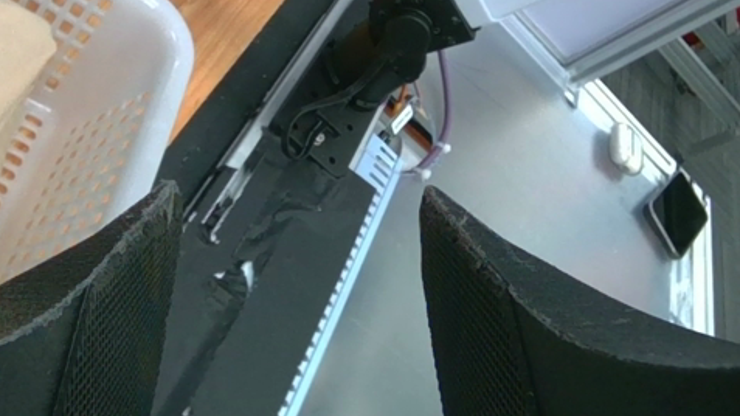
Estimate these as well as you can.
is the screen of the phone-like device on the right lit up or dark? the screen looks dark.
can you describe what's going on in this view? two textured gripper fingers reach in over a workspace with a dark strip and a grey metallic-looking surface. a plastic basket with holes sits at the left, and there's a mechanical joint with cables near the top. a phone-like device and a small white object lie over on the right by a metal frame.
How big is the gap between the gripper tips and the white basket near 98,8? 252 millimeters away.
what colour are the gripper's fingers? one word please black
